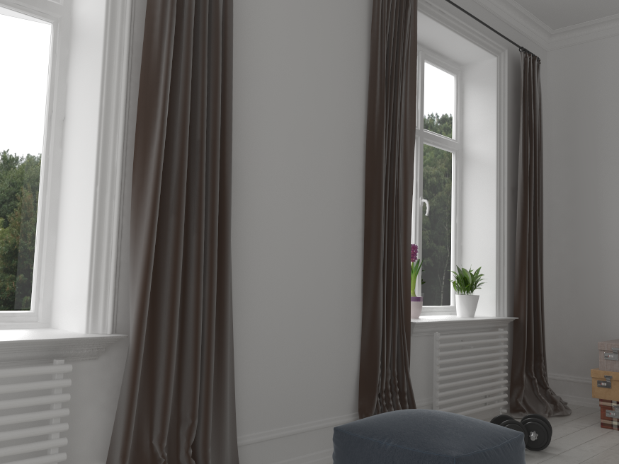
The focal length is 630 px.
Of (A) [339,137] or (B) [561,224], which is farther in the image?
(B) [561,224]

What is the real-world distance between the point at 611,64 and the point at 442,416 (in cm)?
382

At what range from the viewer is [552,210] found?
17.0 ft

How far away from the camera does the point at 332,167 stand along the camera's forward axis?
3243mm

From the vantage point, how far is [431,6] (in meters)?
4.01

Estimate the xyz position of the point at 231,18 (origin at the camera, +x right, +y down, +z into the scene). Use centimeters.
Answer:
(-33, -89, 261)

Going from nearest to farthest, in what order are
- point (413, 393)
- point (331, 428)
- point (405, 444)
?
point (405, 444) → point (331, 428) → point (413, 393)

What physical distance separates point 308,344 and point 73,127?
147 centimetres

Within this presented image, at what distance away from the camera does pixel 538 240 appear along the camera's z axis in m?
4.78

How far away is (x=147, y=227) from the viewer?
7.42ft

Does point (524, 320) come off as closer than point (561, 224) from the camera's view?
Yes

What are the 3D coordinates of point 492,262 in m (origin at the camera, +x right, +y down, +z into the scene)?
(1.34, 0.22, 4.61)

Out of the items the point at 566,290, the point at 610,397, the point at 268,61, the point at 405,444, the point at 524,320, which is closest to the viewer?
the point at 405,444

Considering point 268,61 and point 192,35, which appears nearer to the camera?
point 192,35

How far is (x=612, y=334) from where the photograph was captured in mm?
4792

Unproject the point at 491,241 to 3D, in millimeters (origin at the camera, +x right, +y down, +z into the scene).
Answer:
(1338, 70, 4626)

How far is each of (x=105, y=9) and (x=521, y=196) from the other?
333 centimetres

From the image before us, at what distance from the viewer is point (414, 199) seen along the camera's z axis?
440 centimetres

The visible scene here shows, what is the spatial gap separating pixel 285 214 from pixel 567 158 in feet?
10.2

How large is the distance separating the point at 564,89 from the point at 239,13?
11.1 ft

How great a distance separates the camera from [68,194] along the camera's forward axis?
245 cm

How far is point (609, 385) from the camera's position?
411cm

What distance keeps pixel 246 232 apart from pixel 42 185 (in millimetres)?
865
